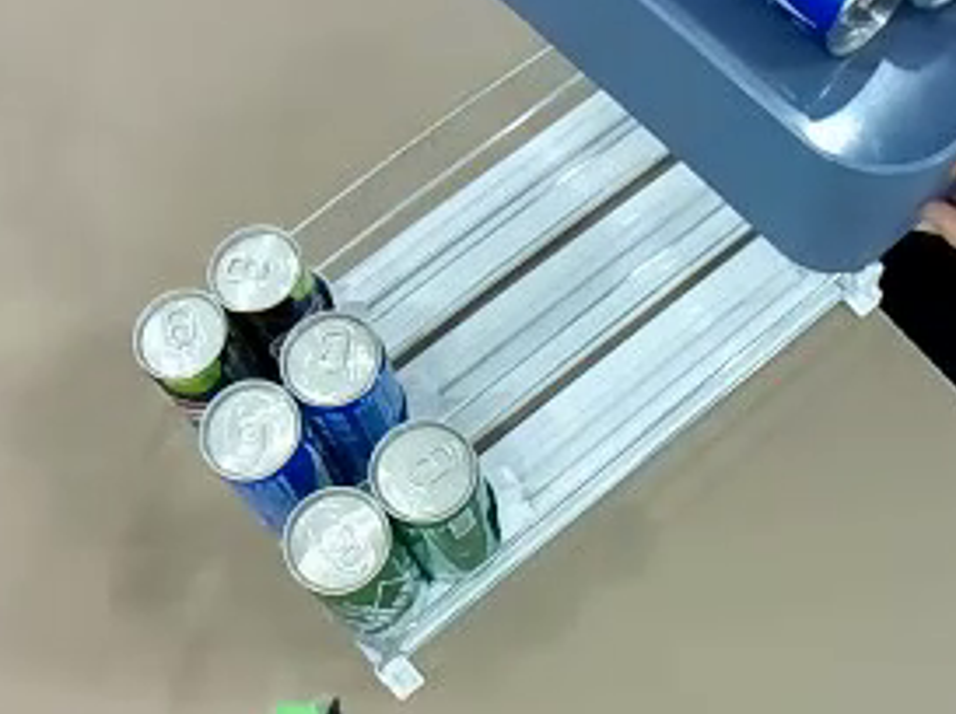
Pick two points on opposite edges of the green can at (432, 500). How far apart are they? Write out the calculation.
Physical size ≈ 4.6 cm
Edges: (393, 520), (480, 477)
Size in the image = √((480 - 393)² + (520 - 477)²) = 97 px
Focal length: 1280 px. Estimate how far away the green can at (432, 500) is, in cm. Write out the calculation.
Depth = focal length × physical size / size in the image = 1280 × 4.6 / 97 = 60.7 cm
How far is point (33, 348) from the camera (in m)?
0.759
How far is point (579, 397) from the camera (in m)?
0.752
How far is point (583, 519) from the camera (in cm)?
72.9
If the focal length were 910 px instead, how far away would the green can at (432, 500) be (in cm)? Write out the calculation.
Depth = focal length × physical size / size in the image = 910 × 4.6 / 97 = 43.2 cm
